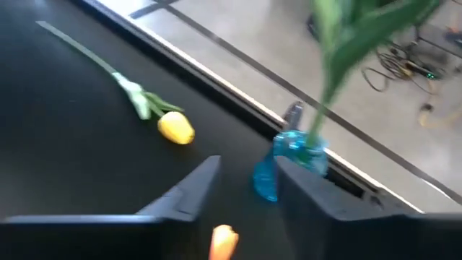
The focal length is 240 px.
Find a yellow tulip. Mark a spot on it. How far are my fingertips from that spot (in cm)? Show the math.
Where the fingertips would meet: pixel (252, 167), depth ≈ 10.9 cm
Yellow tulip: pixel (174, 126), depth ≈ 30.9 cm
Ahead = object depth - fingertip depth = 30.9 - 10.9 = 20.0 cm
Right of the fingertips ≈ -8.3 cm
Down from the fingertips ≈ -2.1 cm
Total distance = sqrt(ahead^2 + right^2 + down^2) = sqrt(20.0^2 + (-8.3)^2 + (-2.1)^2) = 21.8 cm
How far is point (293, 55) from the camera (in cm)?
189.1
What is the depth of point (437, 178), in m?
1.506
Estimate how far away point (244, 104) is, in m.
0.371
